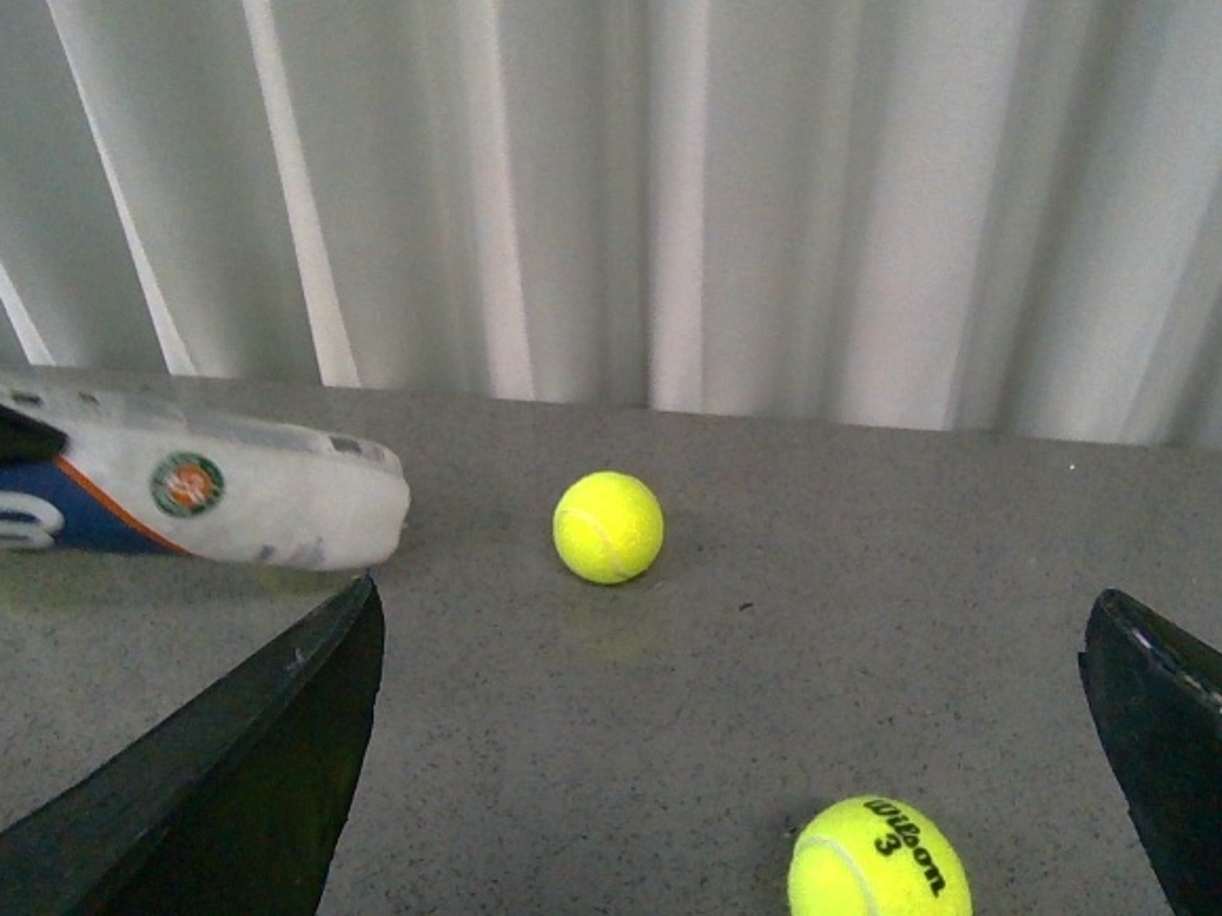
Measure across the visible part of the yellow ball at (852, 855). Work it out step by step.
True size: about 6.2 cm
Endpoints: (794, 855), (957, 855)
Size in the image = 957 - 794 = 163 px
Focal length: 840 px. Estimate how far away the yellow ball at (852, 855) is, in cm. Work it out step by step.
Depth = focal length * true size / size in the image = 840 * 6.2 / 163 = 32.0 cm
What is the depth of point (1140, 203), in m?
0.595
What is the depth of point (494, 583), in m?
0.532
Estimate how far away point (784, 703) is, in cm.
44.9
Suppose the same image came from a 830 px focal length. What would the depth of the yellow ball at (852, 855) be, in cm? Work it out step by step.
Depth = focal length * true size / size in the image = 830 * 6.2 / 163 = 31.6 cm
